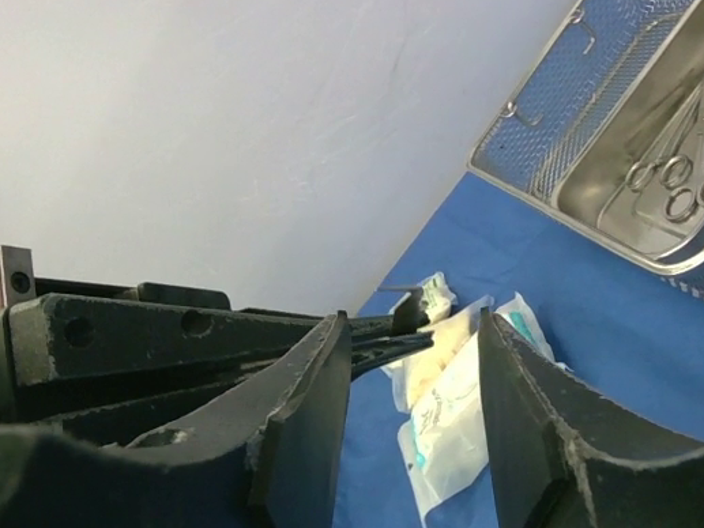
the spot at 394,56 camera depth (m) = 0.769
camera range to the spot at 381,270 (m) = 0.863
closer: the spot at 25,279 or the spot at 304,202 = spot at 25,279
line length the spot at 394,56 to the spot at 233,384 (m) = 0.672
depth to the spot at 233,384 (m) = 0.180
